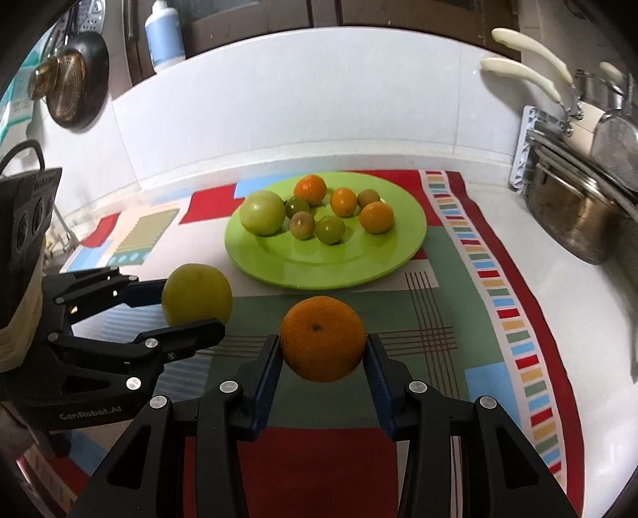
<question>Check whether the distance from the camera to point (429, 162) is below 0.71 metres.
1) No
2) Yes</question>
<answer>2) Yes</answer>
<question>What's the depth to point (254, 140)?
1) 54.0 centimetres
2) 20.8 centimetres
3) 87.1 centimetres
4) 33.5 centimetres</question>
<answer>4) 33.5 centimetres</answer>
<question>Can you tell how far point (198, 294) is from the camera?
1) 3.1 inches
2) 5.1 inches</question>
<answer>2) 5.1 inches</answer>
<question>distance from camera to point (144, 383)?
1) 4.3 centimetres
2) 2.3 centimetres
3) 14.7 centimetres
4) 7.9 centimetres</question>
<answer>4) 7.9 centimetres</answer>
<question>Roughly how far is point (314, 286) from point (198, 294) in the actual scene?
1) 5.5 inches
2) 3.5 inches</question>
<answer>2) 3.5 inches</answer>
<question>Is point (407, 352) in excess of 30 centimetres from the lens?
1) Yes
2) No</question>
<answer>2) No</answer>
